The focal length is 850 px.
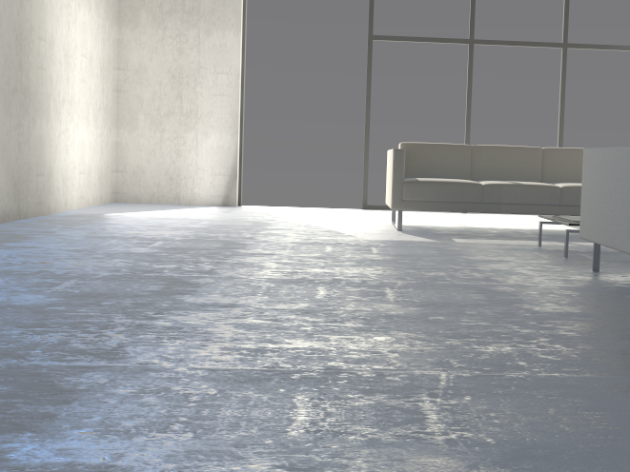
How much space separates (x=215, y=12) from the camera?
327 inches

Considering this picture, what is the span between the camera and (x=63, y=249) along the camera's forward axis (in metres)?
4.34

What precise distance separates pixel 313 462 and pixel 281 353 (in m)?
0.77

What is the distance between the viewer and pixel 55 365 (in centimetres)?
201

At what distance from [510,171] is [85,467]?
18.4 ft

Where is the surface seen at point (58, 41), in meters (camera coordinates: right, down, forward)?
(-1.99, -1.52, 6.71)

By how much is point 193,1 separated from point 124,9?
68cm

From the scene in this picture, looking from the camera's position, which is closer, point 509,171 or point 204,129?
point 509,171

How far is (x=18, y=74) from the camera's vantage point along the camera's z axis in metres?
5.94

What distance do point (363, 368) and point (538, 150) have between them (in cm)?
492

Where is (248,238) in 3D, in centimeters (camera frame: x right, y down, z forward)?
(-40, 1, 520)

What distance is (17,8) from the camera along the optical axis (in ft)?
19.3

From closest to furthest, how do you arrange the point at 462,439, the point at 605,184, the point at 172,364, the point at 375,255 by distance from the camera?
the point at 462,439
the point at 172,364
the point at 605,184
the point at 375,255

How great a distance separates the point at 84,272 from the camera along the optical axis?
3545 mm

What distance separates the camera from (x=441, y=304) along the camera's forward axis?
295 cm

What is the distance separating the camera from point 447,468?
1.37 meters

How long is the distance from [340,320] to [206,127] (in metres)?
6.05

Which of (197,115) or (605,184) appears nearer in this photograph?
(605,184)

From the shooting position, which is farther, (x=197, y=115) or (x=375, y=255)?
(x=197, y=115)

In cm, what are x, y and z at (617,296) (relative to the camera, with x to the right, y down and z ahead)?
(118, 24, 323)

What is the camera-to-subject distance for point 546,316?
277 centimetres

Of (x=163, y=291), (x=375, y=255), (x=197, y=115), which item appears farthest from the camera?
(x=197, y=115)

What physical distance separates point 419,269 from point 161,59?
524 cm
